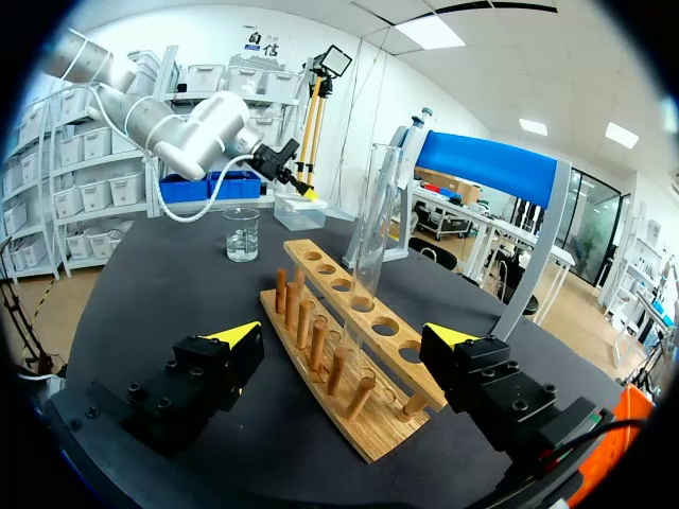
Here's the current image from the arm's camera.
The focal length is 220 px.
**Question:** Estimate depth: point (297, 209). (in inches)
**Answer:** I'd estimate 20.3 inches.

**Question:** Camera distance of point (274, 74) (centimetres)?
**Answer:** It's about 131.4 centimetres away.

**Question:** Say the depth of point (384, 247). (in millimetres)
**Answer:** Depth: 156 millimetres.

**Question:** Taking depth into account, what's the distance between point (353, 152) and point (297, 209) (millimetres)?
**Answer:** roughly 2410 millimetres

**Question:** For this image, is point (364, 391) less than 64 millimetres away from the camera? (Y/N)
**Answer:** N

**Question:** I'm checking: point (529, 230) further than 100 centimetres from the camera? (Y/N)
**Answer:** Y

